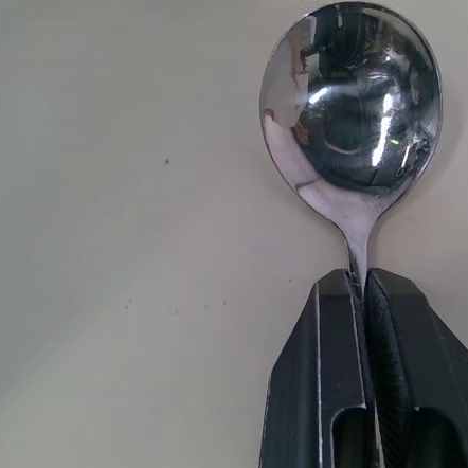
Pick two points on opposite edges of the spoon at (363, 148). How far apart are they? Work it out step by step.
Physical span ~ 4.3 cm
Opposite edges: (261, 97), (419, 176)
Span in the image = sqrt((419 - 261)**2 + (176 - 97)**2) = 177 px
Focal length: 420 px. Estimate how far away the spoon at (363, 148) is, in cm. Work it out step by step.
Depth = focal length * physical span / span in the image = 420 * 4.3 / 177 = 10.2 cm
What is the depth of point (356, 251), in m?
0.097
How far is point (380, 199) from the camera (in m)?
0.097
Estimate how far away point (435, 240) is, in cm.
10.2
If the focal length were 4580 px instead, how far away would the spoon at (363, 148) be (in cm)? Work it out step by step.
Depth = focal length * physical span / span in the image = 4580 * 4.3 / 177 = 111.3 cm
